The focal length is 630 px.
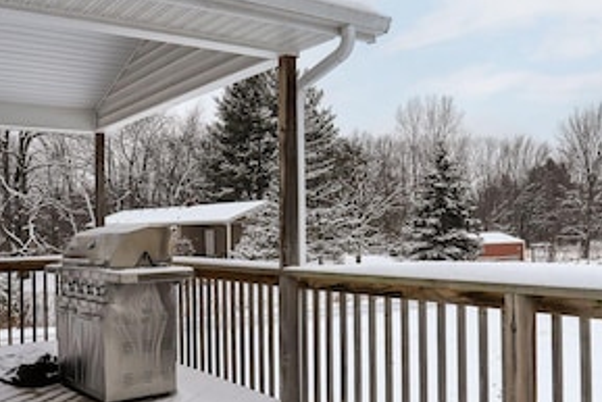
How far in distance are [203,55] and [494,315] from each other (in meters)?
6.84

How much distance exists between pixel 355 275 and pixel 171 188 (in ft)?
59.1

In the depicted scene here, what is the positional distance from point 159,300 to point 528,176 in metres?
27.1

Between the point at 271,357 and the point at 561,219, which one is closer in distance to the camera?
the point at 271,357

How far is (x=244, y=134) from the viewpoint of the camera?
1864 cm

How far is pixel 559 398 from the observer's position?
290 centimetres

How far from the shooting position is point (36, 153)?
689 inches

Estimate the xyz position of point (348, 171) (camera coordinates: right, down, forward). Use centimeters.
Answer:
(144, -89, 2004)

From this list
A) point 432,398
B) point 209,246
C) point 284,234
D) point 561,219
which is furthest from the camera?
point 561,219

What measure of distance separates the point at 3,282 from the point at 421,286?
1256 cm

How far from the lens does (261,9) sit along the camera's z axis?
3.73 meters

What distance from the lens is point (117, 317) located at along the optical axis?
416 centimetres

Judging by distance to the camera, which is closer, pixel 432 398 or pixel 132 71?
pixel 132 71

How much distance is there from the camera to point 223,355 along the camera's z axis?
16.5 ft

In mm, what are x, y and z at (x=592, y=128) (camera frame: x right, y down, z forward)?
(12295, -3049, 28203)

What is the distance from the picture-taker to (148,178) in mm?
20808

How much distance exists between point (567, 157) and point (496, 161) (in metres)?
3.33

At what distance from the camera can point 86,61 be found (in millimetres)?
5690

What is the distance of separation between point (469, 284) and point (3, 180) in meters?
16.0

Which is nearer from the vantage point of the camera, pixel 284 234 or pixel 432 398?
pixel 284 234

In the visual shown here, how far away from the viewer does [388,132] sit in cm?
2875

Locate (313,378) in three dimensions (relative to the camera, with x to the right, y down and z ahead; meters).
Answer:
(0.07, 1.17, 4.14)

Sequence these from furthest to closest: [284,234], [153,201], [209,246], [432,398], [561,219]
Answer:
[561,219] → [153,201] → [209,246] → [432,398] → [284,234]
